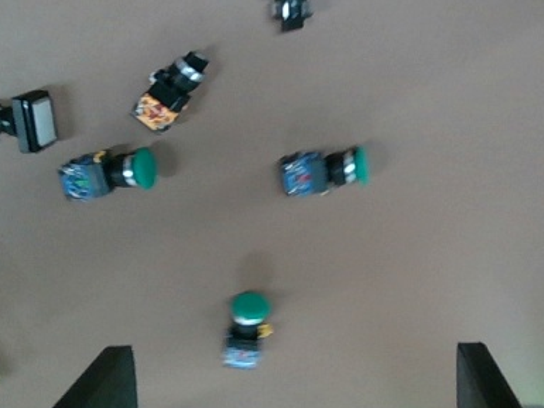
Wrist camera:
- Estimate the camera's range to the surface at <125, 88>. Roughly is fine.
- 50 cm
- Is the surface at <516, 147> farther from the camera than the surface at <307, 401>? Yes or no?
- no
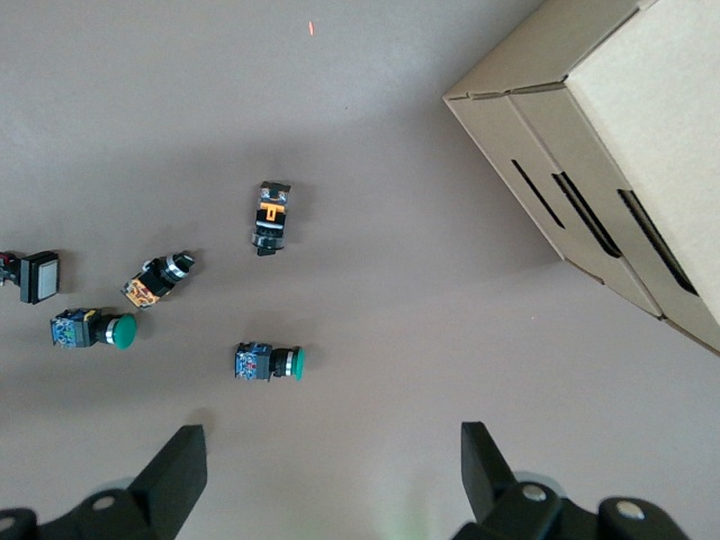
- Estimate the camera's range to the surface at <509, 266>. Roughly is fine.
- 52 cm
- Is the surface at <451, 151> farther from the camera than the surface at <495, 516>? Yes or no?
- yes
